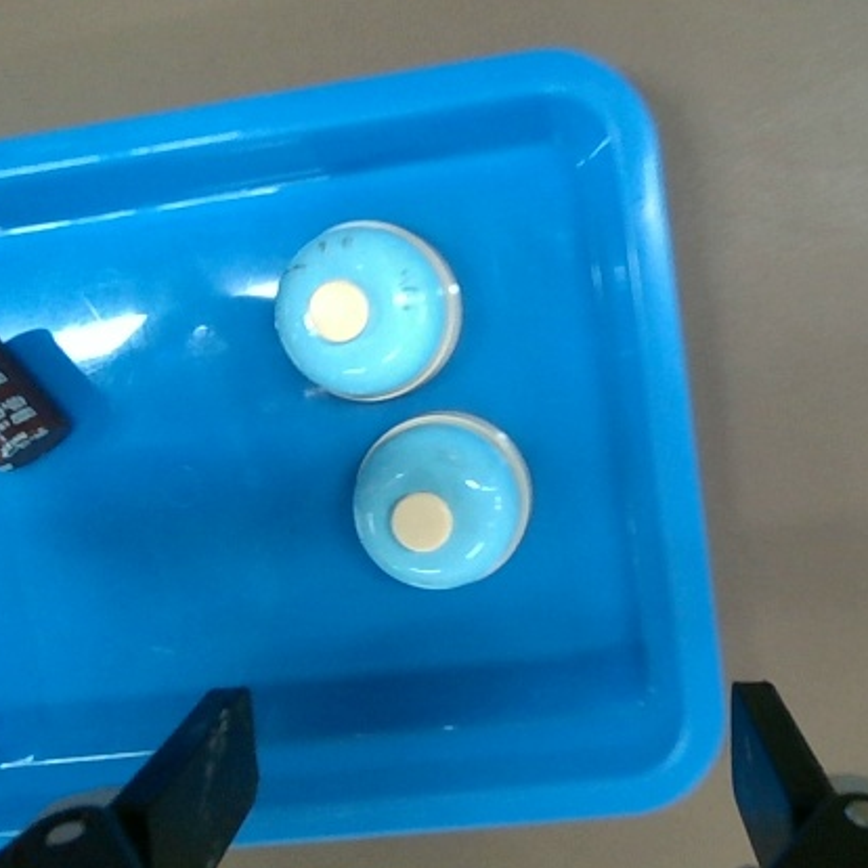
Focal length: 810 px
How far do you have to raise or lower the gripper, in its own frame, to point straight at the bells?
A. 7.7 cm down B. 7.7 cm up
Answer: B
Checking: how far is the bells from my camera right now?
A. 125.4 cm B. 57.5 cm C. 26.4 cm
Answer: C
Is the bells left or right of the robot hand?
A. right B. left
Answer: B
